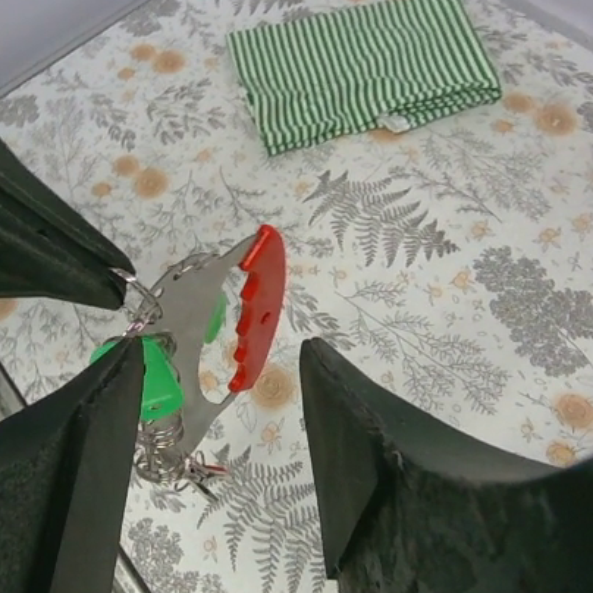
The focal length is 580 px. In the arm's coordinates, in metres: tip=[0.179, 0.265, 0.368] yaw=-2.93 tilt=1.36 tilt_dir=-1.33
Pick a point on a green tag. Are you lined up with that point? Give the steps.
Green tag: pixel (163, 397)
Where the gripper would land, going straight down: (290, 507)
Offset right in the picture ≈ -0.027 m
Offset up in the picture ≈ 0.003 m
Picture right, in the arm's axes = (cos(yaw), sin(yaw)) = (cos(-2.93), sin(-2.93)) = (-0.978, -0.210)
Picture up, in the arm's axes = (-sin(yaw), cos(yaw)) = (0.210, -0.978)
Move = offset right * picture right + offset up * picture up = -0.027 * (-0.978, -0.210) + 0.003 * (0.210, -0.978) = (0.027, 0.003) m
Target = tip + move = (0.179, 0.265) + (0.027, 0.003) = (0.206, 0.268) m
Distance to move = sqrt(0.027^2 + 0.003^2) = 0.027 m
Lined up (within 0.02 m)? 0.027 >= 0.02, so no
